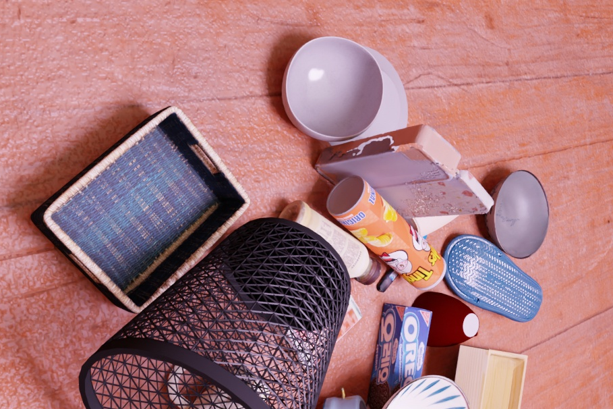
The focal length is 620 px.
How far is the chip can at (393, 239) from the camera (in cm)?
86.1
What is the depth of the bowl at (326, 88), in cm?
81.7
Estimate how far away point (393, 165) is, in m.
0.782
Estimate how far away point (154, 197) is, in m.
0.643
